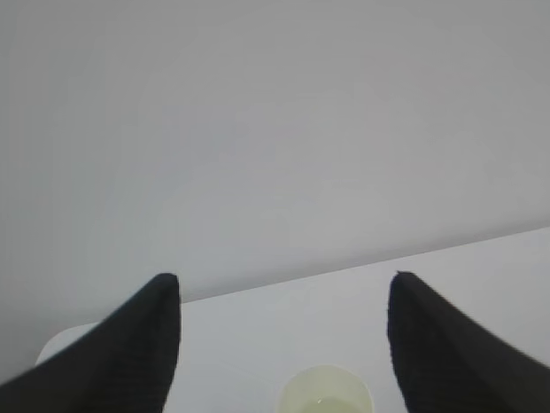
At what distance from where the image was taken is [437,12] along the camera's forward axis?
1.361 feet

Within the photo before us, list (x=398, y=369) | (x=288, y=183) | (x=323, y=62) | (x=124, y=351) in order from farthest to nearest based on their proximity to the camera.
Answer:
1. (x=288, y=183)
2. (x=323, y=62)
3. (x=398, y=369)
4. (x=124, y=351)

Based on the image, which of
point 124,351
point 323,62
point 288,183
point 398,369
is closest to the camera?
point 124,351

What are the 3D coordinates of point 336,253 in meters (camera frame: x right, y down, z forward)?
(0.079, 0.059, 0.559)

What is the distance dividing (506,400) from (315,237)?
1.571ft

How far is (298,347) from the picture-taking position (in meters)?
0.454

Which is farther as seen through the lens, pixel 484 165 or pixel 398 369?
pixel 484 165

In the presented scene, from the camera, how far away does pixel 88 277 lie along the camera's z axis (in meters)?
0.540

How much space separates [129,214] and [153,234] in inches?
1.47

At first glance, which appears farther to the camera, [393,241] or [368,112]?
[393,241]

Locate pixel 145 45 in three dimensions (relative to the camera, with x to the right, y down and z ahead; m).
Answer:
(-0.120, -0.150, 0.403)

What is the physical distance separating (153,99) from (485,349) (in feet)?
1.333

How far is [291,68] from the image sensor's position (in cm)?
42.8

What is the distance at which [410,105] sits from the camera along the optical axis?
46.2cm

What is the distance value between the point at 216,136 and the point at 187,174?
0.181 ft

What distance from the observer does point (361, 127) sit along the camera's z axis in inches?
18.46

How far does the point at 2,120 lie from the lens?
1.405ft

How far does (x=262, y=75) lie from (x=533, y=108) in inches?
11.89

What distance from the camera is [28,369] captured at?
1.943ft

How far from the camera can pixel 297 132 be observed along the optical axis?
46.5 centimetres

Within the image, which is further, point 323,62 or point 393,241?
point 393,241

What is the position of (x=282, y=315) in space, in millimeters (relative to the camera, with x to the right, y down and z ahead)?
(8, 124, 501)

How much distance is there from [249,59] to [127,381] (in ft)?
1.234
